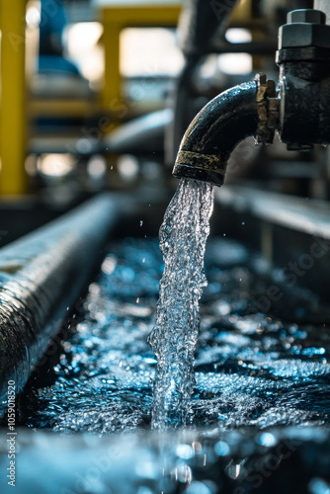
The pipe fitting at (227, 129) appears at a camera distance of 809 millimetres.
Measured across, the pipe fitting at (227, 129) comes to 56 millimetres.
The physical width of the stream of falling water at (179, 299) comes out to 38 millimetres.
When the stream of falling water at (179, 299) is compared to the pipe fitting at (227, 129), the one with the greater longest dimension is the stream of falling water.
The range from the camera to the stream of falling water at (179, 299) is 924 millimetres.
